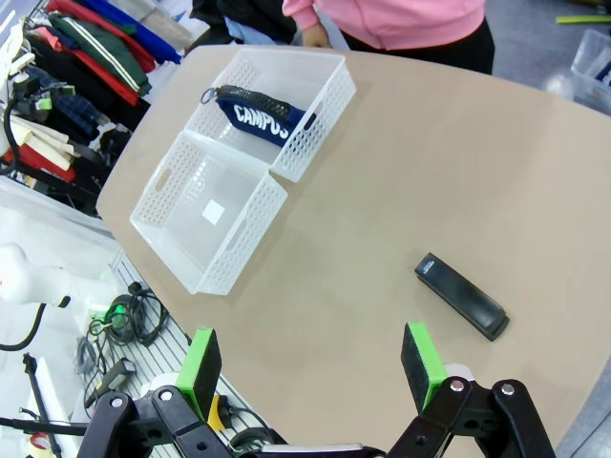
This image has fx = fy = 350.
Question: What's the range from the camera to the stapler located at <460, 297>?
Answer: About 33.4 centimeters.

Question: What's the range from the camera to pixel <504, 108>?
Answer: About 40.4 centimeters.

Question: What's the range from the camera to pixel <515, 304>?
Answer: About 33.2 centimeters.

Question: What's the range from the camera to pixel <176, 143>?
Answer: About 64.9 centimeters.

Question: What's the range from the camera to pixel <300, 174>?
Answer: About 53.9 centimeters.

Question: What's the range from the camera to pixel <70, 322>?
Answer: About 182.6 centimeters.

